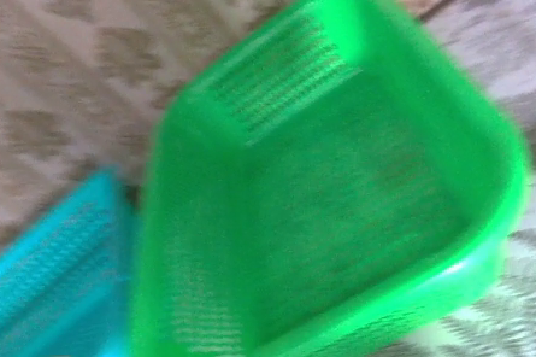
Query: teleop here, will the green basket seen at x=337, y=181 fit between the pads at 50 cm open? Write 1 for yes and 0 for no.
Result: 1
Query: Is the green basket seen at x=337, y=181 or is the teal basket seen at x=51, y=299 the farther one from the camera?
Result: the teal basket
Query: Can you estimate how far the green basket seen at x=337, y=181 is from the teal basket seen at x=51, y=299? Roughly is fine.
Result: around 37 cm
